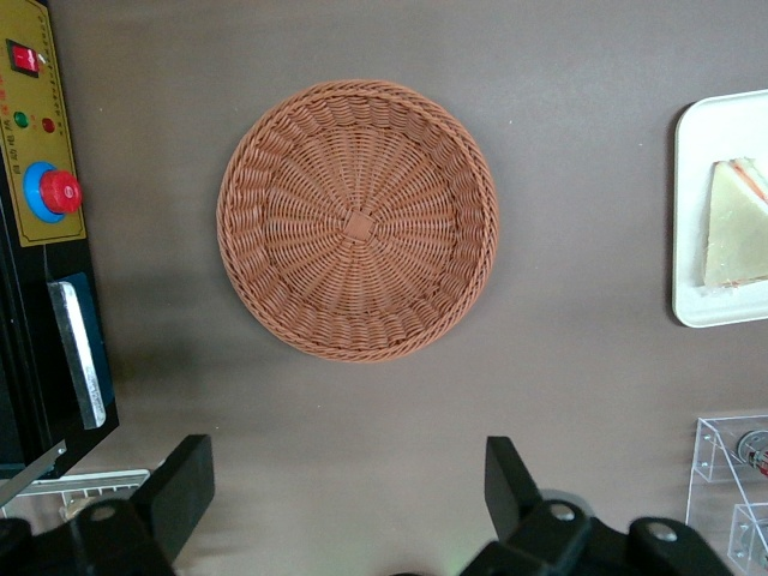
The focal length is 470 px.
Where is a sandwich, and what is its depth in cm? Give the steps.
Pixel: (735, 223)
Edge pixels: (735, 160), (735, 286)
Apparent span = 286 - 160 = 126 px
Actual span ≈ 14.8 cm
Depth = focal length · actual span / apparent span = 470 · 14.8 / 126 = 55.2 cm
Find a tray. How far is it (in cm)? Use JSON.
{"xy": [695, 216], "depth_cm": 53.7}
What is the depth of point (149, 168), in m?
0.516
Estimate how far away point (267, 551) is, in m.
0.649
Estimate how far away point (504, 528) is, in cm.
12.5
